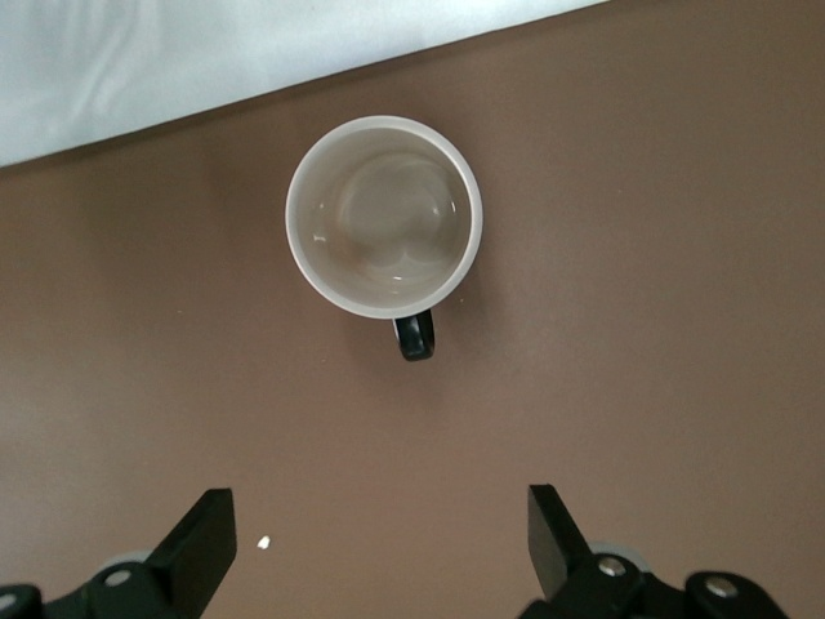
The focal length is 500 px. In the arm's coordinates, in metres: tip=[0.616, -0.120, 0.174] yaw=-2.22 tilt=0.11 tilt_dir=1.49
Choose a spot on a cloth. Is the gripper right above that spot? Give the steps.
Cloth: at (194, 65)
Going straight down, the gripper lands at: (420, 355)
Offset right in the picture ≈ -0.145 m
Offset up in the picture ≈ 0.190 m
Picture right, in the arm's axes = (cos(yaw), sin(yaw)) = (cos(-2.22), sin(-2.22)) = (-0.605, -0.797)
Picture up, in the arm's axes = (-sin(yaw), cos(yaw)) = (0.797, -0.605)
Move = offset right × picture right + offset up × picture up = -0.145 × (-0.605, -0.797) + 0.190 × (0.797, -0.605) = (0.239, 0.001) m
Goal = tip + move = (0.616, -0.120) + (0.239, 0.001) = (0.855, -0.119) m
Length of the move = √(0.239² + 0.001²) = 0.239 m
Lined up (within 0.02 m)? 0.239 ≥ 0.02, so no
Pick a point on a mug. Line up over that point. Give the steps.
Mug: at (384, 216)
Going straight down, the gripper lands at: (420, 355)
Offset right in the picture ≈ -0.024 m
Offset up in the picture ≈ 0.092 m
Picture right, in the arm's axes = (cos(yaw), sin(yaw)) = (cos(-2.22), sin(-2.22)) = (-0.605, -0.797)
Picture up, in the arm's axes = (-sin(yaw), cos(yaw)) = (0.797, -0.605)
Move = offset right × picture right + offset up × picture up = -0.024 × (-0.605, -0.797) + 0.092 × (0.797, -0.605) = (0.088, -0.037) m
Goal = tip + move = (0.616, -0.120) + (0.088, -0.037) = (0.704, -0.157) m
Length of the move = √(0.088² + (-0.037)²) = 0.095 m
Lined up before the move (within 0.02 m)? 0.095 ≥ 0.02, so no
